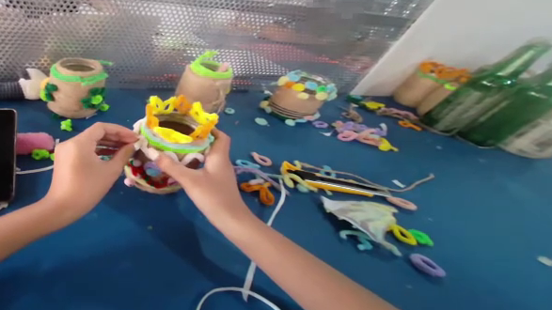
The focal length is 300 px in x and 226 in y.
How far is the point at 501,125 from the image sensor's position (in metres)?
0.920

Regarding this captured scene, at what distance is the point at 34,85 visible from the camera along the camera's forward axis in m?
0.387

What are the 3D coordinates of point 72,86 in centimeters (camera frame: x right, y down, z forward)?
(-27.0, -11.9, 35.8)

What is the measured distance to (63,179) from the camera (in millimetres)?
232

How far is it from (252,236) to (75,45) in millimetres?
592

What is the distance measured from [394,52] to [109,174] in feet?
2.833

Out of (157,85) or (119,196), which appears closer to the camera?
(119,196)

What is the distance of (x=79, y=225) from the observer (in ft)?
0.984

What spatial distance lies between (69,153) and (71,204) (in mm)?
57

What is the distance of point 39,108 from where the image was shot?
1.304ft

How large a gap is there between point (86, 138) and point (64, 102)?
0.211 meters

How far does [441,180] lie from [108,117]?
1.918 ft

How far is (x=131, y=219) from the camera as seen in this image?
33.9cm

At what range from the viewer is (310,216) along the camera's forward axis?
0.488 metres

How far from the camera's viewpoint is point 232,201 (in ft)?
1.034

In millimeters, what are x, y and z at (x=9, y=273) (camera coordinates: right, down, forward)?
(-219, 150, 231)

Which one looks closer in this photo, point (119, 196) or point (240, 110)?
point (119, 196)

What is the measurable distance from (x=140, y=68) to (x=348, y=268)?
22.15 inches

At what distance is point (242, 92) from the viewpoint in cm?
77.1

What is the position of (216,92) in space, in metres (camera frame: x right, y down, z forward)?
(-0.085, -0.138, 0.533)
